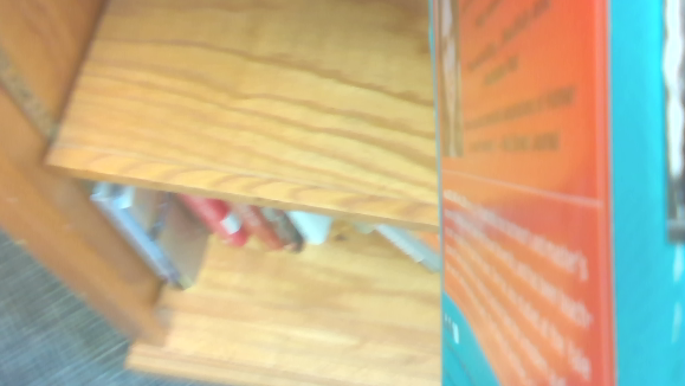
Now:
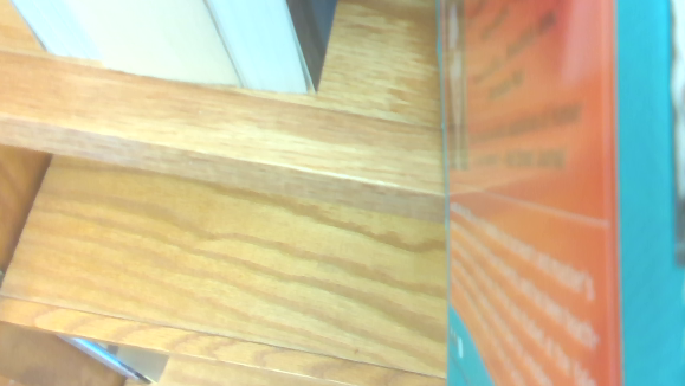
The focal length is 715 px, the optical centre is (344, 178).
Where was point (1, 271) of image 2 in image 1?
[56, 125]
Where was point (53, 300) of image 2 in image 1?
[105, 150]
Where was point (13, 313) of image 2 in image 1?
[69, 159]
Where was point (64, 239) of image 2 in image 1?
[112, 100]
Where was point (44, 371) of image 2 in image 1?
[92, 244]
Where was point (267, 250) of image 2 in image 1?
[297, 106]
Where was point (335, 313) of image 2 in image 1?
[360, 157]
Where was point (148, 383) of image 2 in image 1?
[183, 289]
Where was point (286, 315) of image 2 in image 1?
[316, 160]
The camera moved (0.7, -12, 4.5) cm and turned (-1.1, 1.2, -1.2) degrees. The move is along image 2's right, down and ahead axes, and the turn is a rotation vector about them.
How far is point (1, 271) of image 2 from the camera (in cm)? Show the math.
Match in image 1: (56, 125)
Lens distortion: small
With the camera's turn undone = (56, 125) rotated by (1.1, -1.2, 1.2) degrees = (39, 104)
Disparity in y = 104 - 271 = -167 px
Pixels from centre = 104 - 178 = -74 px
Depth = (focal length * move down - pixels from centre * move ahead) / disparity = (715 * (-12) - (-74) * 4.5) / (-167) = (-8580 - (-333)) / (-167) = -8247 / (-167) = 49.4 cm
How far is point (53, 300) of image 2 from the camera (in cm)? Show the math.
Match in image 1: (105, 150)
Lens distortion: small
With the camera's turn undone = (105, 150) rotated by (1.1, -1.2, 1.2) degrees = (89, 131)
Disparity in y = 131 - 300 = -169 px
Pixels from centre = 131 - 178 = -47 px
Depth = (focal length * move down - pixels from centre * move ahead) / disparity = (715 * (-12) - (-47) * 4.5) / (-169) = (-8580 - (-211.5)) / (-169) = -8368.5 / (-169) = 49.5 cm
